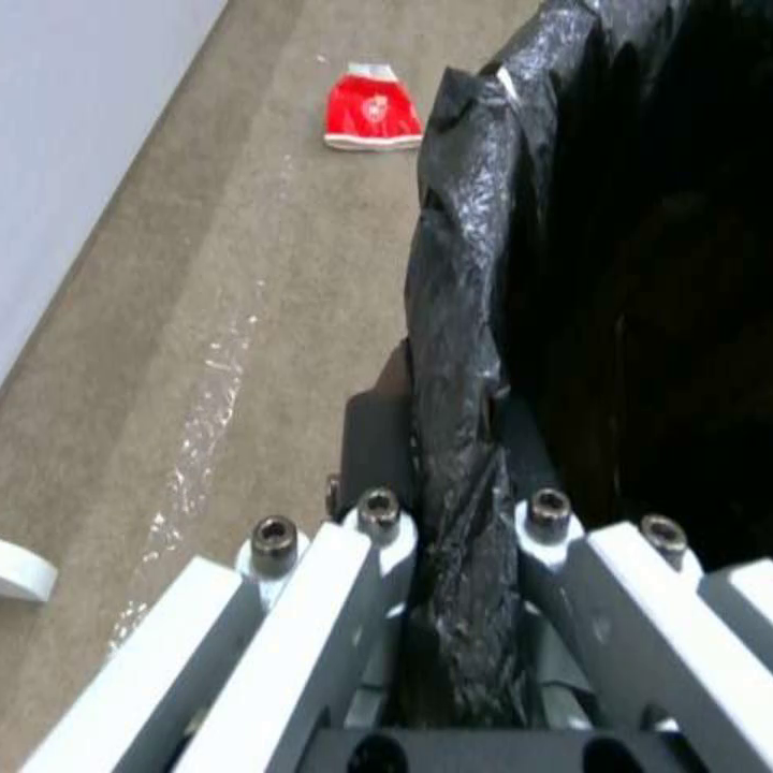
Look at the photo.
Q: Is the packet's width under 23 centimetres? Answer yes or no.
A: yes
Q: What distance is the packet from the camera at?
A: about 87.2 centimetres
